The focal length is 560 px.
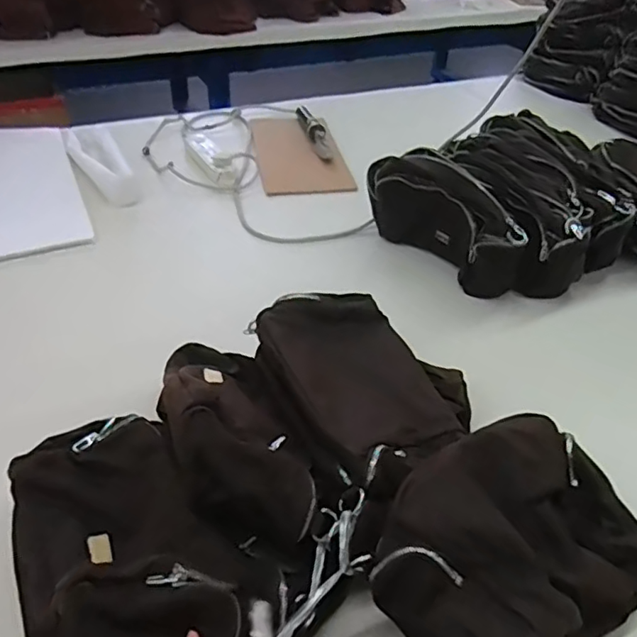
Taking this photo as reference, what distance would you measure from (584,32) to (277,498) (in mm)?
1775

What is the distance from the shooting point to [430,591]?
0.432 meters

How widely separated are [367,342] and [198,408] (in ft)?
0.861

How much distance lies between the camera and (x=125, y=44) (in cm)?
243.5

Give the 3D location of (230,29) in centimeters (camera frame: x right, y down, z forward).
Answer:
(-41.2, -135.8, 262.4)

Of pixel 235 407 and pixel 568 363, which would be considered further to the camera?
pixel 568 363

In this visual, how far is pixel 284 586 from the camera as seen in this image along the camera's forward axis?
0.452m

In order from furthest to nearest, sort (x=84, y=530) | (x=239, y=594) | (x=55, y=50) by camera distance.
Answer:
(x=55, y=50), (x=84, y=530), (x=239, y=594)

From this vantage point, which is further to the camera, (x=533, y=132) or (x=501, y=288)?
(x=533, y=132)

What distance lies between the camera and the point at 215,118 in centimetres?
140.3

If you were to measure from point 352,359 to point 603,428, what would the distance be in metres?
0.376

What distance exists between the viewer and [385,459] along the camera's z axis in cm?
52.0

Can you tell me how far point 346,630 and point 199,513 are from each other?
0.597ft

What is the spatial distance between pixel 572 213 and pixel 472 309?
0.657 ft

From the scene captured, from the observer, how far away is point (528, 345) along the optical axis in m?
0.831

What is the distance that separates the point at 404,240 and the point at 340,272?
0.407 ft

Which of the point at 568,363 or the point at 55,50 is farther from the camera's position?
the point at 55,50

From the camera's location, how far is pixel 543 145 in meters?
0.934

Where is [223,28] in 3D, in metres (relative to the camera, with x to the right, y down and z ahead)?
(-0.442, -1.354, 2.609)

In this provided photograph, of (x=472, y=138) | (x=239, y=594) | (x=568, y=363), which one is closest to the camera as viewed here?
(x=239, y=594)

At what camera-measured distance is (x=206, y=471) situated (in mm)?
452

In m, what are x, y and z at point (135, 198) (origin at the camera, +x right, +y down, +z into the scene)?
(-0.357, -0.234, 1.092)

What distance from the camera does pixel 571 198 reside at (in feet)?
2.765
